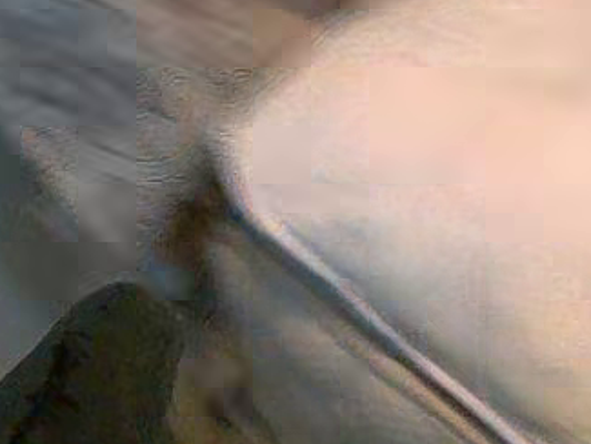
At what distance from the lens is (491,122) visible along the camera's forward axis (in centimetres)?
39.4

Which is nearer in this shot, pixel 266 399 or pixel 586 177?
pixel 586 177

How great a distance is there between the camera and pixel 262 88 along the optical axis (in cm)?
43.6

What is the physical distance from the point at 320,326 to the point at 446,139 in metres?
0.121

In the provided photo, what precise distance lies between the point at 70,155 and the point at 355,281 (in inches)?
6.22

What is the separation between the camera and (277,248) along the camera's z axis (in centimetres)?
39.5

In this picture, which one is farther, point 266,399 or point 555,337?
point 266,399

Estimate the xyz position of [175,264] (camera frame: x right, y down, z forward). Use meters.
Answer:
(-0.075, 0.028, 0.473)

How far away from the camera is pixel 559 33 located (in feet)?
1.474

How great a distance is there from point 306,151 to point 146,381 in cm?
31.5

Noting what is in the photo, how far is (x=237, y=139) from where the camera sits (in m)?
0.414

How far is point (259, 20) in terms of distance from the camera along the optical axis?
0.439 m

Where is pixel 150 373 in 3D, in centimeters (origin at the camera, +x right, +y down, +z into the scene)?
(-1.9, 2.0, 9.5)

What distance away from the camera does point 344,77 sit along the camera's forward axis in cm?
43.7

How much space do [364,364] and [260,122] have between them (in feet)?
0.481

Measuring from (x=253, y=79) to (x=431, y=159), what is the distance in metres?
0.120

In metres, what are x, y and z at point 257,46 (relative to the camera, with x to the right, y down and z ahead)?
(-0.022, -0.102, 0.438)

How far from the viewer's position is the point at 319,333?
399 millimetres

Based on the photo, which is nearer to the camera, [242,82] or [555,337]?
[555,337]

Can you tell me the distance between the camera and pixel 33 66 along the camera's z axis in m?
0.367
